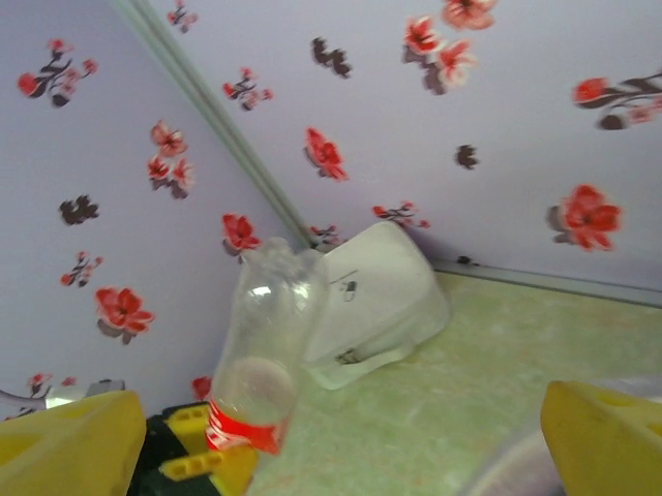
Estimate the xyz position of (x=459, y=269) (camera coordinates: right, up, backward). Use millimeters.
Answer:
(228, -37, -731)

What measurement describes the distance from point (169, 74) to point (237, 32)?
7.65 inches

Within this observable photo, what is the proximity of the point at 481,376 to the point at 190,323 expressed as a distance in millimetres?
561

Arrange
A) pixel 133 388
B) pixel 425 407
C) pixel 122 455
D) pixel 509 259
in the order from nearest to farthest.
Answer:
pixel 122 455 → pixel 425 407 → pixel 509 259 → pixel 133 388

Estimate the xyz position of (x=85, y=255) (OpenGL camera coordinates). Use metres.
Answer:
(-0.417, -0.012, -0.670)

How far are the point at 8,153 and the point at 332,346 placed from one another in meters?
0.556

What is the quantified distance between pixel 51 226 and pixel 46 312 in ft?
0.454

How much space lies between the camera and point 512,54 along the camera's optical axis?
16.57 inches

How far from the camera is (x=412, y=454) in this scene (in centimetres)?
53.6

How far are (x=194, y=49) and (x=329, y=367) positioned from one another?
58.5 centimetres

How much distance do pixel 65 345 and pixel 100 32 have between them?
51.8cm

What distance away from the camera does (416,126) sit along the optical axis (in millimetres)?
564

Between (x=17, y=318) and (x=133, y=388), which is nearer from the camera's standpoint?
(x=17, y=318)

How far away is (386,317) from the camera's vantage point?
0.597m

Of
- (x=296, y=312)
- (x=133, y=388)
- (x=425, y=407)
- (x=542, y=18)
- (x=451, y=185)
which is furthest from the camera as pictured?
(x=133, y=388)

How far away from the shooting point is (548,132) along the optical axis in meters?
0.463

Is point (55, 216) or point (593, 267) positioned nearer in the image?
point (593, 267)

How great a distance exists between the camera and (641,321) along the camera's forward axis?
0.513 metres

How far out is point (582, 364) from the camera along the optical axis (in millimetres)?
512

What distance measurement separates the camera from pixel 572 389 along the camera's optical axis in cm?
8.2

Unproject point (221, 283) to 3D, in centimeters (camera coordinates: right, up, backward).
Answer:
(-23.9, -7.5, -86.1)

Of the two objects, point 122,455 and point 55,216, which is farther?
point 55,216

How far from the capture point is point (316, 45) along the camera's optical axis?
0.552 m
